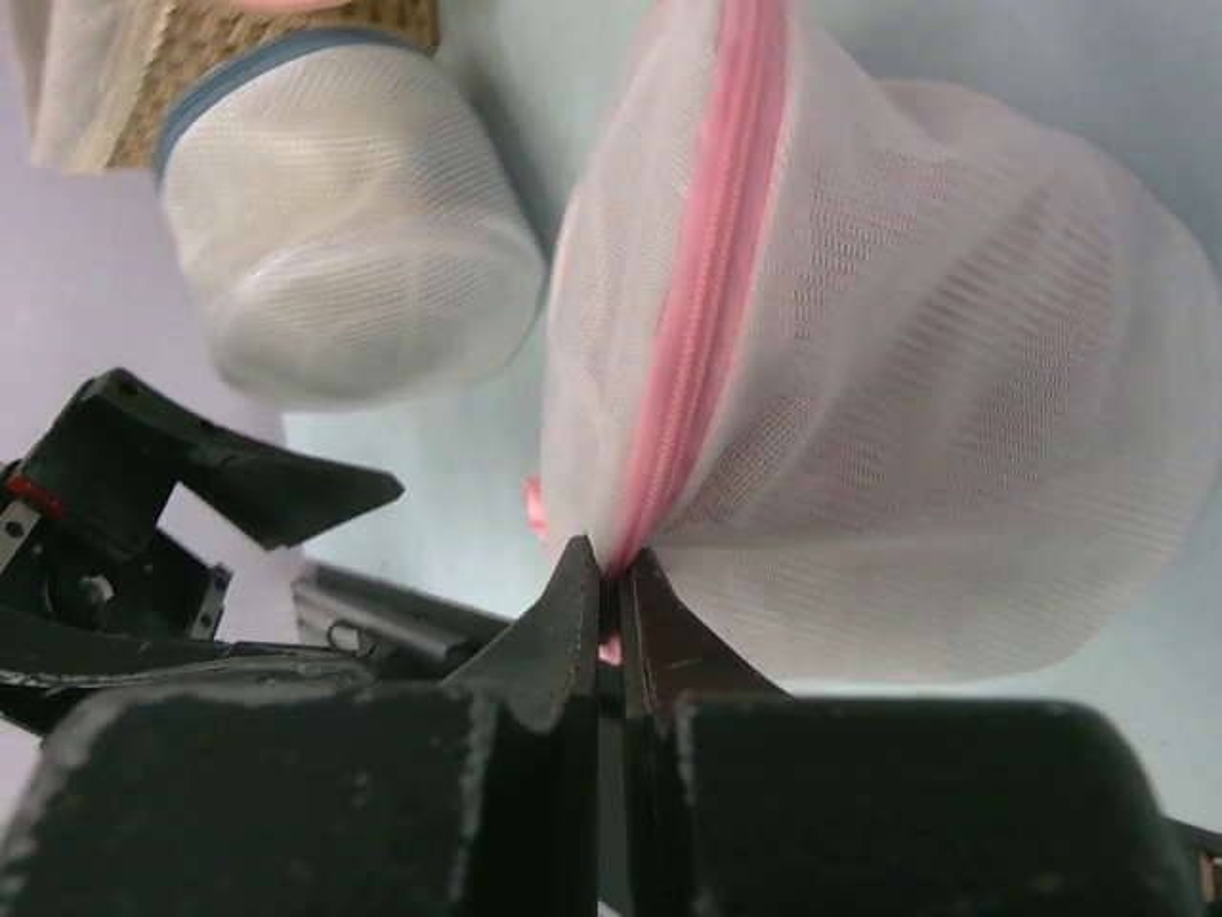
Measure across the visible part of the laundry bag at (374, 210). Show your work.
Real span ≈ 16.0 cm
Edge pixels: (186, 273), (501, 168)
Span in the image = √((501 − 186)² + (273 − 168)²) = 332 px
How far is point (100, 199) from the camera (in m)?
0.70
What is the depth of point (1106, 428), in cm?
14.2
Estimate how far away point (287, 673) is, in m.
0.24
